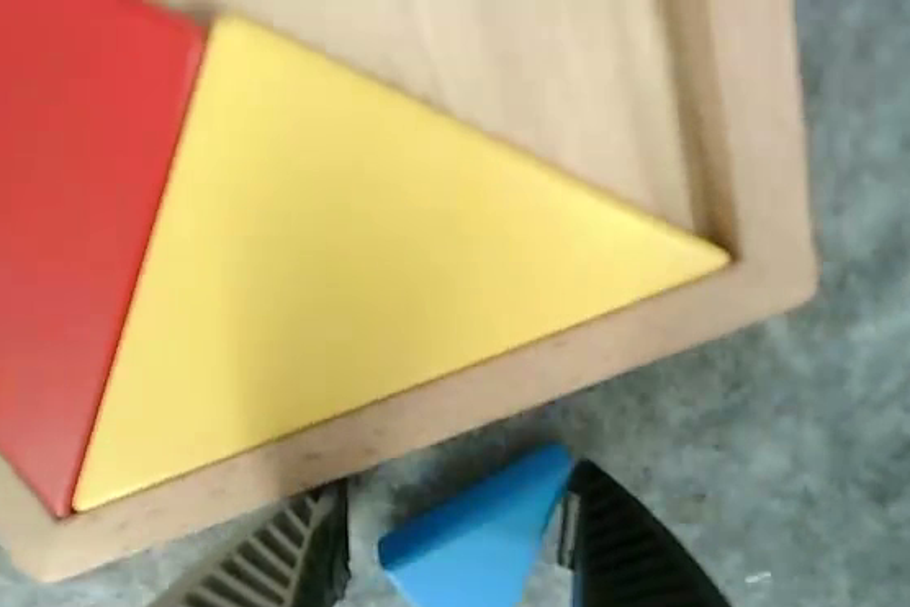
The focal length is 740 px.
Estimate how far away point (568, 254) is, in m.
0.104
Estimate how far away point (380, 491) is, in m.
0.126
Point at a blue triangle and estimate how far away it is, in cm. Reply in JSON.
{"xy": [478, 558], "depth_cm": 12.0}
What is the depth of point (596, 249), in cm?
10.4
